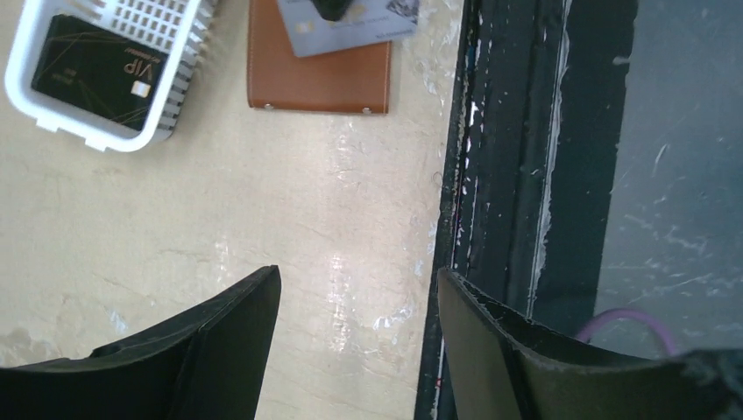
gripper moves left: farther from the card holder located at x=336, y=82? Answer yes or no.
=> no
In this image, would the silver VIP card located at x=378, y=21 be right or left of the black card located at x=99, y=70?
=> right
